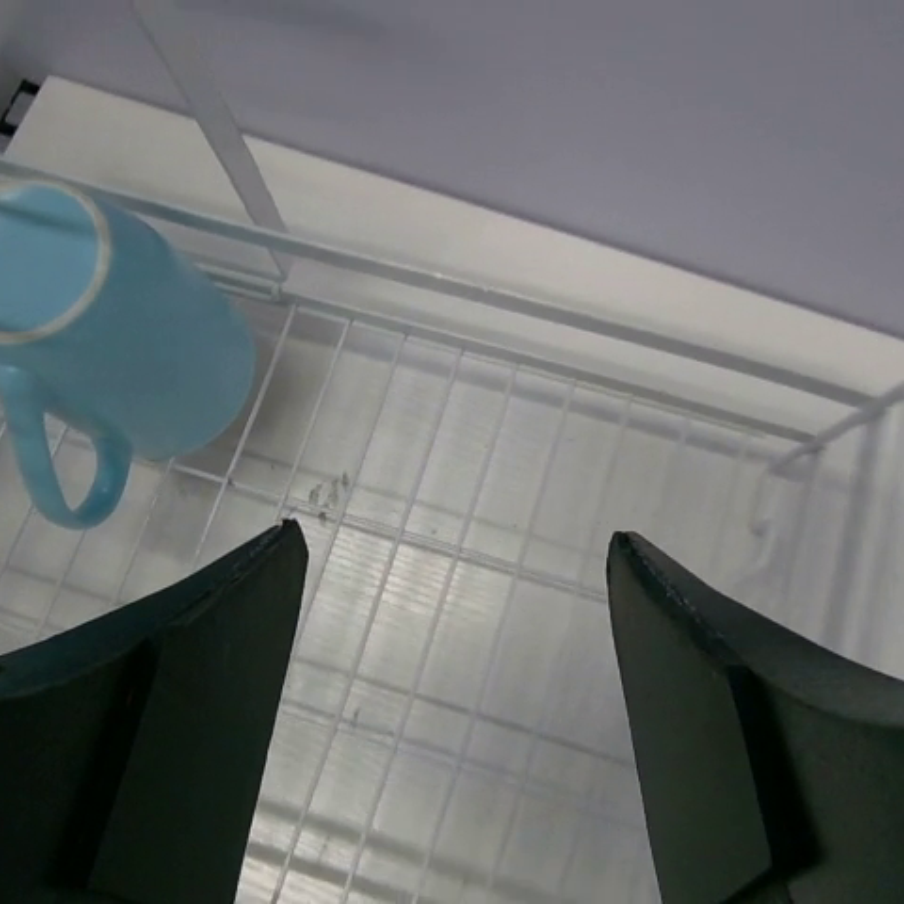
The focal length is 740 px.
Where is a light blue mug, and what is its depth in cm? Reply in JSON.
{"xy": [102, 334], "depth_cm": 23.9}
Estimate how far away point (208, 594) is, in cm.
10.4
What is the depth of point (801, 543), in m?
0.356
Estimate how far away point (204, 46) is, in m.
0.357
